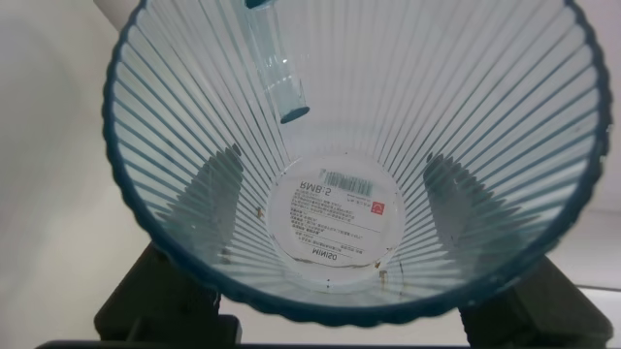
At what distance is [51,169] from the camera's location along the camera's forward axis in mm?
233

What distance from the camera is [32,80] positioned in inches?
8.19

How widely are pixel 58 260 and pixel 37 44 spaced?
0.531 feet

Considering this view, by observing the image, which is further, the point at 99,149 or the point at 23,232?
the point at 99,149

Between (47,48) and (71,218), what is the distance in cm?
13.1

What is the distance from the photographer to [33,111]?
0.21 metres

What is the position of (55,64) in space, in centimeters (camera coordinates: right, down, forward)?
(-18.3, -8.2, 22.6)

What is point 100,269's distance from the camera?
1.003 ft

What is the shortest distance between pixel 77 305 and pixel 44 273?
0.06 metres

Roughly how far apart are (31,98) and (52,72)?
27 mm

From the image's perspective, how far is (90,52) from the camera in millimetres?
259

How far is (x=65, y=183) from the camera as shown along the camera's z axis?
24.7cm

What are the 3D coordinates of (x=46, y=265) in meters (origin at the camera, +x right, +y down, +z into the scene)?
(-0.199, 0.066, 0.236)

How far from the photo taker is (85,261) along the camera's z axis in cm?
28.2

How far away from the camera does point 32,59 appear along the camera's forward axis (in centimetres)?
20.6
